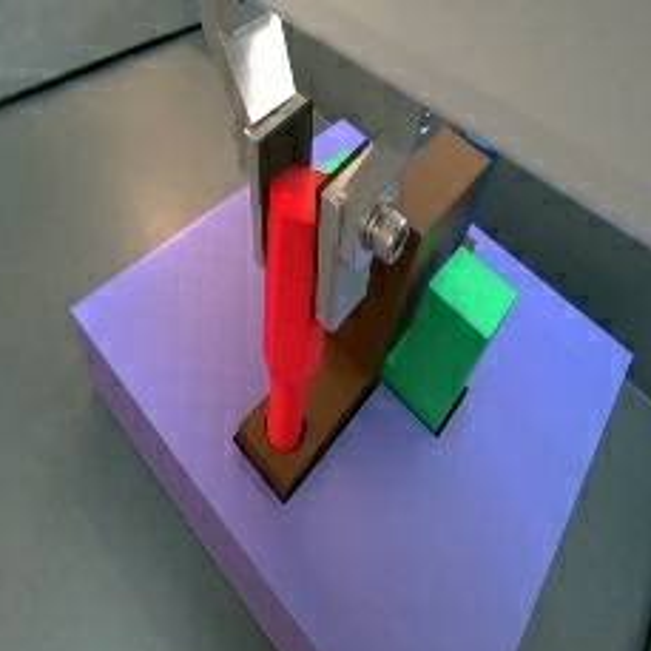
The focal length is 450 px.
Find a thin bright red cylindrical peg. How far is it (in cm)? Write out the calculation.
Position in the image: (294, 316)
Opposite edges: (265, 309), (314, 309)
Apparent size = 314 - 265 = 49 px
True size ≈ 1.7 cm
Depth = focal length * true size / apparent size = 450 * 1.7 / 49 = 15.6 cm
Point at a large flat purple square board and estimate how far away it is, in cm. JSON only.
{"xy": [200, 430], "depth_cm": 20.6}
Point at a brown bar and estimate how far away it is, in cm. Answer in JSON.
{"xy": [356, 356], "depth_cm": 22.0}
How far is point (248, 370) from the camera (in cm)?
22.5
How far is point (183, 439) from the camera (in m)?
0.203
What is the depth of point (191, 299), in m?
0.241
